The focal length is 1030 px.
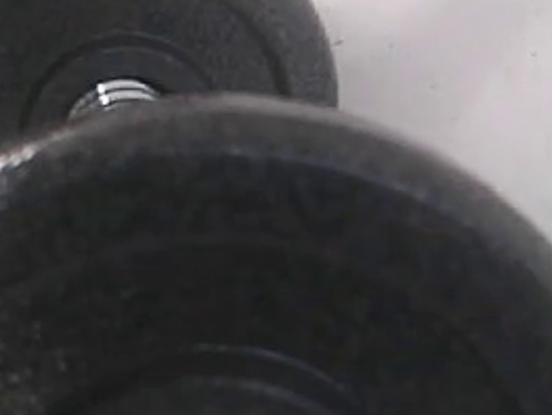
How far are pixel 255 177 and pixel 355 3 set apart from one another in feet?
0.820

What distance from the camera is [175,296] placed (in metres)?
0.091

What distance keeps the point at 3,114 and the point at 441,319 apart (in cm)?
11.9

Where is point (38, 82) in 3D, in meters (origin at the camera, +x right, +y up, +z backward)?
(-0.044, 0.023, -0.188)

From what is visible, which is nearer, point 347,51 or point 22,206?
point 22,206

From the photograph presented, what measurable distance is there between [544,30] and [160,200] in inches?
8.52

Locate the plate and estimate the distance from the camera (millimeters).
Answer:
(210, 298), 92 millimeters

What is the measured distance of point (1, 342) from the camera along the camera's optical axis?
9.0 cm

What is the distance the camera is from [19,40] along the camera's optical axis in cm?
18.5

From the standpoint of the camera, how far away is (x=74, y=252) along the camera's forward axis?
0.291 ft

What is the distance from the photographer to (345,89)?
0.316 metres

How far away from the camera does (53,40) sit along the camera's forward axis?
0.186 m

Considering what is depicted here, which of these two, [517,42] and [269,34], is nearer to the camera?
[269,34]

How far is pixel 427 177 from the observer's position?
0.093 meters

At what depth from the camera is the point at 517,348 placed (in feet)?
0.312

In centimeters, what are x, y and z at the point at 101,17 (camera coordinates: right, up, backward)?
(-3.1, 3.4, -18.5)

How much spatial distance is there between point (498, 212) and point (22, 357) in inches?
1.75

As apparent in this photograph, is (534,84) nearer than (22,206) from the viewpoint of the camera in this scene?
No
